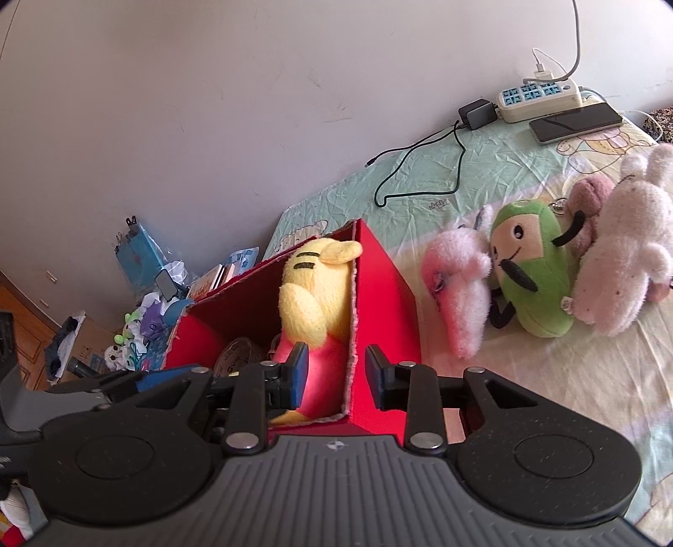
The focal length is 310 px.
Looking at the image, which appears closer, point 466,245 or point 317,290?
point 317,290

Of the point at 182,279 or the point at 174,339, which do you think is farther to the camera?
the point at 182,279

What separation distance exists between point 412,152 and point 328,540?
659 mm

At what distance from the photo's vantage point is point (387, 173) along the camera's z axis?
1.992ft

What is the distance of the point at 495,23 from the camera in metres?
0.40

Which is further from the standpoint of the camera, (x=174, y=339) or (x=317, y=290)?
(x=174, y=339)

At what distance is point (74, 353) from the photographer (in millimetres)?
902

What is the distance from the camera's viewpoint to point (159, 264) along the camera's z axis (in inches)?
34.75

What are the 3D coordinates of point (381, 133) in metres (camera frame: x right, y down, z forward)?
(0.095, -0.298, 0.626)

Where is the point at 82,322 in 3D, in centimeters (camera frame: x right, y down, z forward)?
(-106.5, 20.8, 98.7)

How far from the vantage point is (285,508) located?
0.129 feet

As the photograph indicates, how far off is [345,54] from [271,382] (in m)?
0.62

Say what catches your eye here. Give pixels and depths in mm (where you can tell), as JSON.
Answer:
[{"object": "open red cardboard box", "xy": [391, 316], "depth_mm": 274}, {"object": "pink plush", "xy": [459, 286], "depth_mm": 260}, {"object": "green plush", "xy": [530, 278], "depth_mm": 221}, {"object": "white plush", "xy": [623, 253]}, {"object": "pink shirt", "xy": [328, 375], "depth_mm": 207}]

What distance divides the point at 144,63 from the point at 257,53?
0.29m

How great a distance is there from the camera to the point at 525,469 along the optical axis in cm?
4.3

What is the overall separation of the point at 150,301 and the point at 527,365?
0.98 meters

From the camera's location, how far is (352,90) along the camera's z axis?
1.855 feet

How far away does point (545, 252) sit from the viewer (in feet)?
0.72
